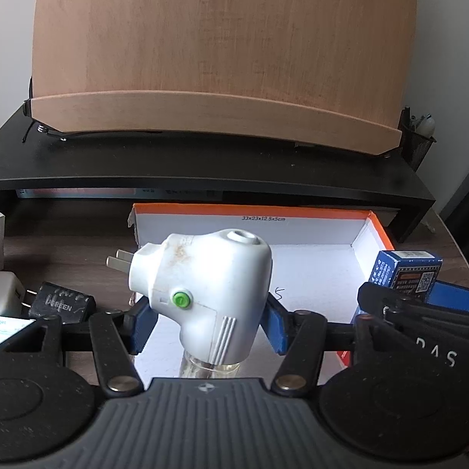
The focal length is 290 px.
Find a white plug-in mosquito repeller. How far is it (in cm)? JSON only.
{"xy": [206, 290], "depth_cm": 11.5}
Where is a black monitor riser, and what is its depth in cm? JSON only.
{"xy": [194, 171], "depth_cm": 21.5}
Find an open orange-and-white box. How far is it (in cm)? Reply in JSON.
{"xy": [317, 263], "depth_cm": 25.9}
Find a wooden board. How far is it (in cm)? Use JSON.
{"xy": [221, 68], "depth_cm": 21.8}
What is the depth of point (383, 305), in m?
0.124
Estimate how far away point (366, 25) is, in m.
0.194
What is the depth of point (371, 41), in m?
0.203
